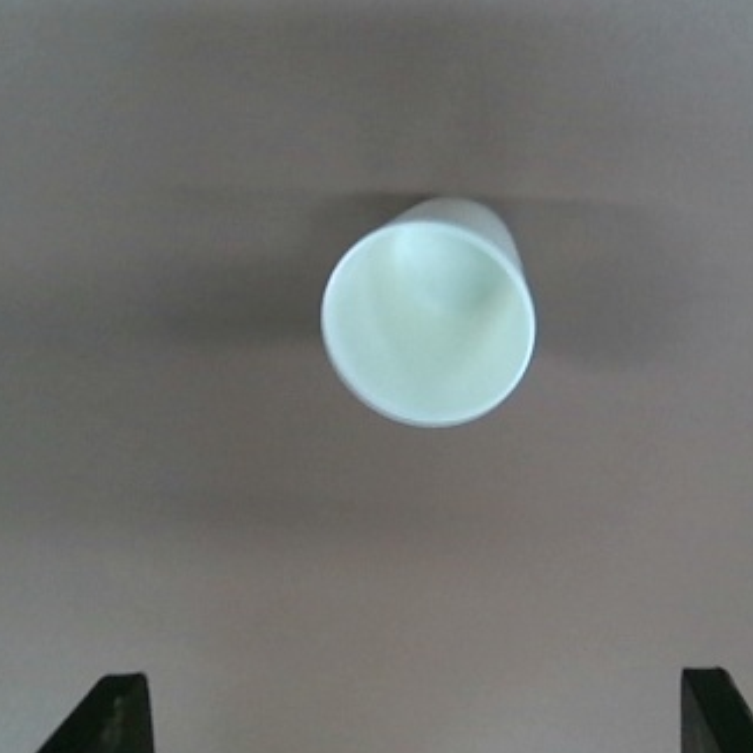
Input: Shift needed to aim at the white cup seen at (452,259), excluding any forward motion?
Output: Move 0.1 inches to the right and 3.0 inches up to align with the white cup seen at (452,259).
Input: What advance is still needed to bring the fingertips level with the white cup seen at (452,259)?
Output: Still 9.2 inches.
